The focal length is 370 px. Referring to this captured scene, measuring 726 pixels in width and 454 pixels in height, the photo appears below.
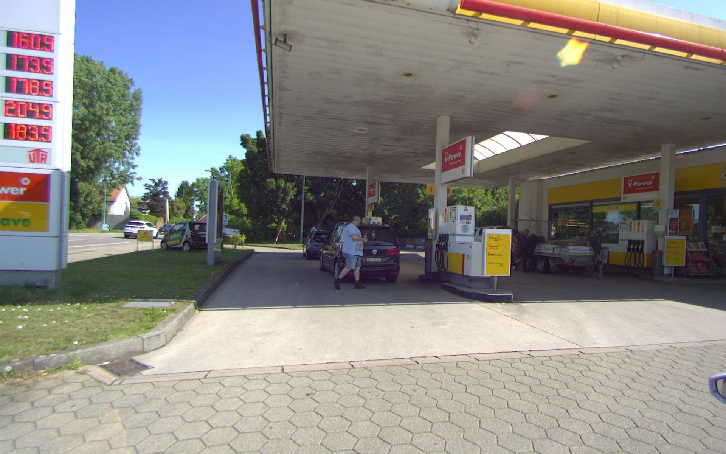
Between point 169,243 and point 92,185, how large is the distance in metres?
50.4

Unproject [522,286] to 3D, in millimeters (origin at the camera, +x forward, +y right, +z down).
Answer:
(9902, 4175, 1447)

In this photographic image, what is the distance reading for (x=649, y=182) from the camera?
540 inches

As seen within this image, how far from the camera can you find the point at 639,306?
7.76 metres

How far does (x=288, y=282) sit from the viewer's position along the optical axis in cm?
955

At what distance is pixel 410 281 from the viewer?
33.7 ft

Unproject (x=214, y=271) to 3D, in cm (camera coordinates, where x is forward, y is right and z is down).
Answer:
(988, -403, 106)

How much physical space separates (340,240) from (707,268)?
603 inches

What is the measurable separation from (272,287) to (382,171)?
48.9ft

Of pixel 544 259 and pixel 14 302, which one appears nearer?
pixel 14 302

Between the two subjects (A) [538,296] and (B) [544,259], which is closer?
(A) [538,296]

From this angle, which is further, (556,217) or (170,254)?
(556,217)

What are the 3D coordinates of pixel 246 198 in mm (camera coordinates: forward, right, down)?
(37220, -11935, -3007)

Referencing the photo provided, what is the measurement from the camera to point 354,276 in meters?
9.30

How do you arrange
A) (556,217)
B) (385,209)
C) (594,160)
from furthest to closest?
(385,209) → (556,217) → (594,160)

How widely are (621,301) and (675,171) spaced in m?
9.11

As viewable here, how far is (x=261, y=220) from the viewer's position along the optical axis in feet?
125

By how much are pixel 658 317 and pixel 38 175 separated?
38.0 ft

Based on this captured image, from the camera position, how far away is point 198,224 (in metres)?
18.5

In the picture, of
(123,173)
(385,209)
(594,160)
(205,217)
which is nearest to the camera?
(205,217)

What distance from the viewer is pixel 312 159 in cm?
1952

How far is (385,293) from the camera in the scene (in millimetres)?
8383

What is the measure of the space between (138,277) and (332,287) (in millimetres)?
4554
